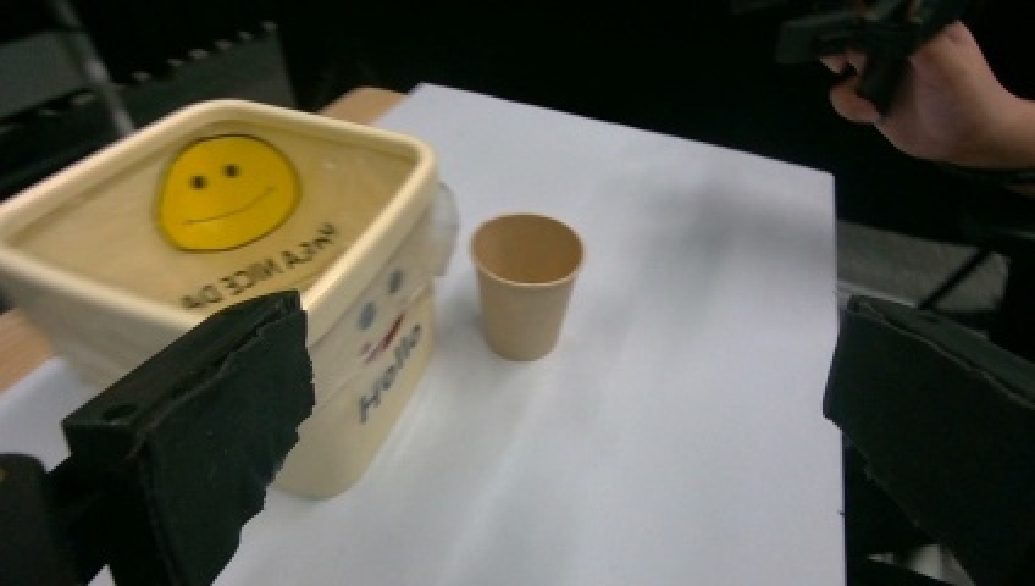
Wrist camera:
**Across, is the cup at pixel column 526, row 247 bigger than 13 centimeters?**
No.

**Depth to the cup at pixel column 526, row 247, please. Answer in cm. Roughly is fine. Use a full sentence.**
From the lens, the cup at pixel column 526, row 247 is about 37 centimeters away.

**What's the end-to-end length of the cup at pixel column 526, row 247 (cm)? Roughly is fine. Use a full sentence.**
In real life, the cup at pixel column 526, row 247 is about 10 centimeters long.

